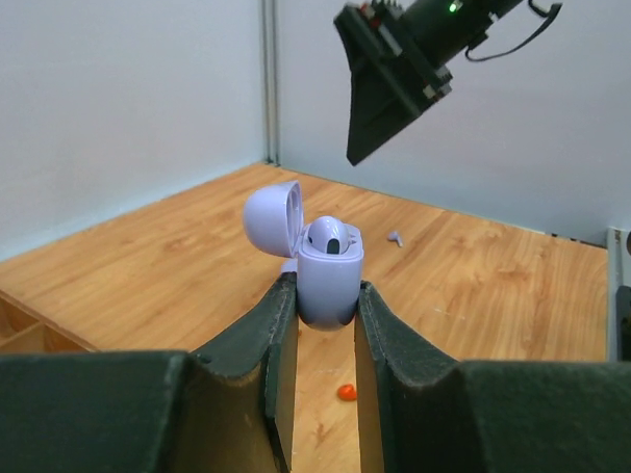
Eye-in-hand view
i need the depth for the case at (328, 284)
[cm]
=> 11.8 centimeters.
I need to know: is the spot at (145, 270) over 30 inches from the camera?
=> No.
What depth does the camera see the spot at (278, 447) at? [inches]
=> 3.6 inches.
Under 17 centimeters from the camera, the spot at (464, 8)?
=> No.
